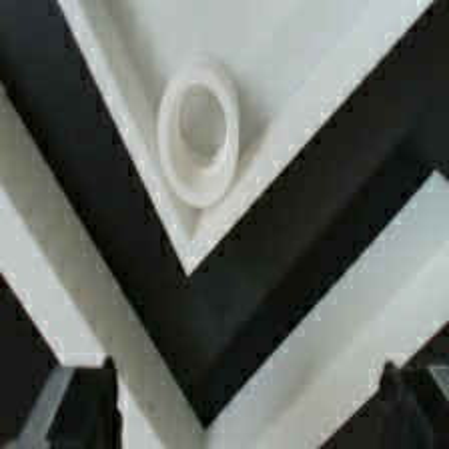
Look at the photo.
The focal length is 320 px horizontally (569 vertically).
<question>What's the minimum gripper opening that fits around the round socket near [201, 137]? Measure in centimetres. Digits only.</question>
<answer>3.6</answer>
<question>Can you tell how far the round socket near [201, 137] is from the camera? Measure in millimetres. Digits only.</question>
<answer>155</answer>
